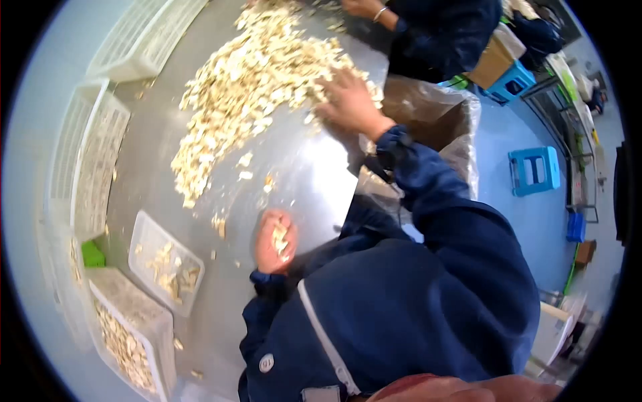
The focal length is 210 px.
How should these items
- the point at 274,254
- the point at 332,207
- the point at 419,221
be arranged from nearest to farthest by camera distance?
the point at 419,221, the point at 274,254, the point at 332,207

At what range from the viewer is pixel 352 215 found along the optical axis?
50.1 cm

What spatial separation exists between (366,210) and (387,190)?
0.079 metres

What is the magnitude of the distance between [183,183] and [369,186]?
481 mm

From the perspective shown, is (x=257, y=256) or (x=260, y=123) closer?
(x=257, y=256)

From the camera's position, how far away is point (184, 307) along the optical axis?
1.337ft

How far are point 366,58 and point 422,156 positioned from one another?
1.132 ft

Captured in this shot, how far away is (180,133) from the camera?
45.3 centimetres

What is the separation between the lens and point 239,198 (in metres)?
0.437

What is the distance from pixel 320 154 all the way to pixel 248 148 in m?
0.163

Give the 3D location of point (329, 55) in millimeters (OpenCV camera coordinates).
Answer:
(36, -352, 440)

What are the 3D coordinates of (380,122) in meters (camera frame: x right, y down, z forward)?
(0.119, -0.130, 0.347)

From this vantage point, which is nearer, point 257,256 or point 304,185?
point 257,256

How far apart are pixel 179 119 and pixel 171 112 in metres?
0.050

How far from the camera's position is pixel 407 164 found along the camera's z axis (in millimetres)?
328

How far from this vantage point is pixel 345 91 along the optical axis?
0.370m

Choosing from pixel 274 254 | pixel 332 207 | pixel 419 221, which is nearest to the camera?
pixel 419 221

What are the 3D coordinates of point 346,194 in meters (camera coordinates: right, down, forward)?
(0.066, 0.002, 0.436)

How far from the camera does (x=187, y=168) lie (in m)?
0.429

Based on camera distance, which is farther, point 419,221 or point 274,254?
point 274,254

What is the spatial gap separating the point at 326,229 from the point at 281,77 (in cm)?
36.4

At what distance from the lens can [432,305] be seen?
147 millimetres

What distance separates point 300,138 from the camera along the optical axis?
0.438 metres
